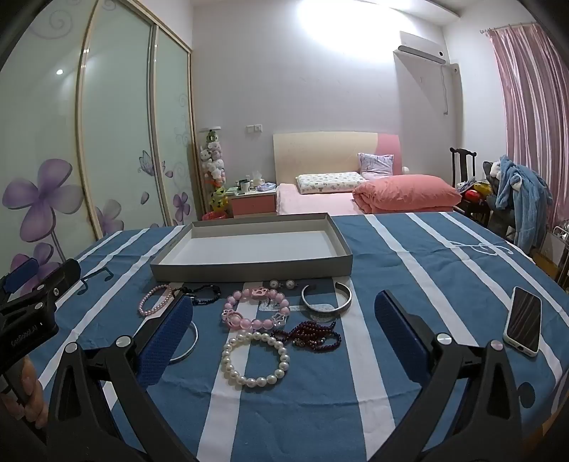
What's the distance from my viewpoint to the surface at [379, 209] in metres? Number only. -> 1.27
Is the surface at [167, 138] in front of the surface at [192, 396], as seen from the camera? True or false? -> false
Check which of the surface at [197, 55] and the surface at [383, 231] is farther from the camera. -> surface at [197, 55]
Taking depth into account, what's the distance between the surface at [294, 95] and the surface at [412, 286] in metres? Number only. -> 2.38
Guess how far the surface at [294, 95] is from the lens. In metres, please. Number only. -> 2.07
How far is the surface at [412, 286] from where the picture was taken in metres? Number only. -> 0.27
